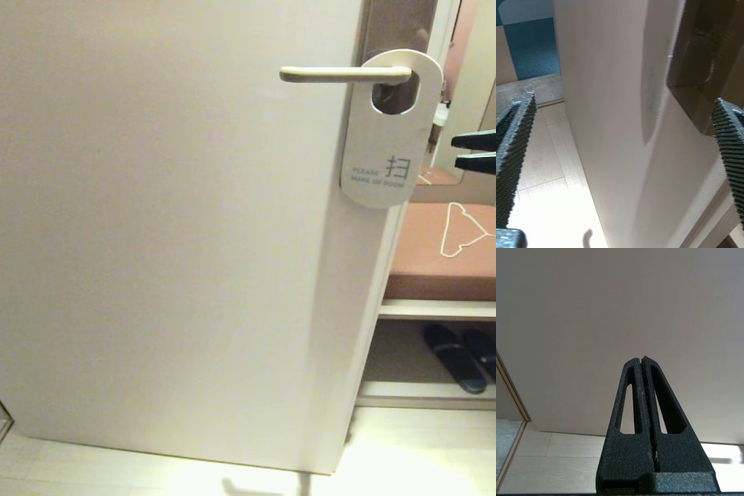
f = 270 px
From the camera, how far is the dark plate seen at (699, 41) in centimeters? Leave out the unit. 20.2
Depth estimate for pixel (546, 158), please. I need it in centimeters. Leave out the unit. 121.6
Estimate how far from the lens pixel (633, 63) is. I need it in centimeters. Leave out the unit. 36.0
